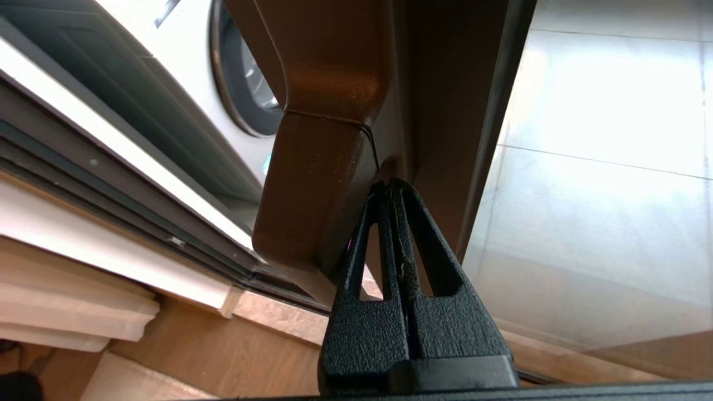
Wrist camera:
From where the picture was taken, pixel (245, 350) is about 48.3 in away.
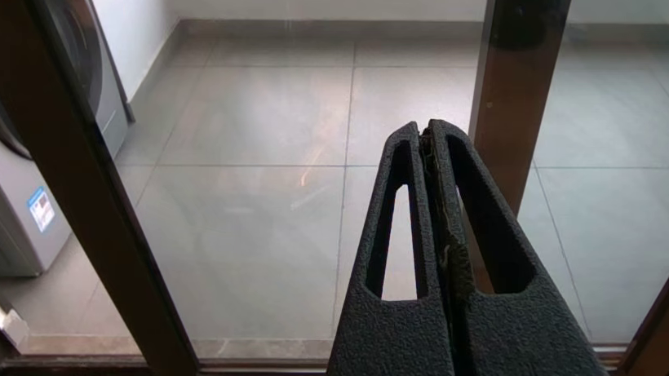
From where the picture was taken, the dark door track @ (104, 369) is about 51.2 in away.
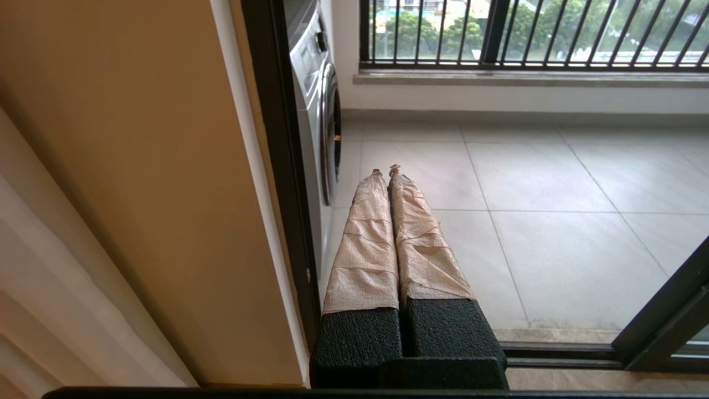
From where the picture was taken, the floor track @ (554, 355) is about 46.3 in away.
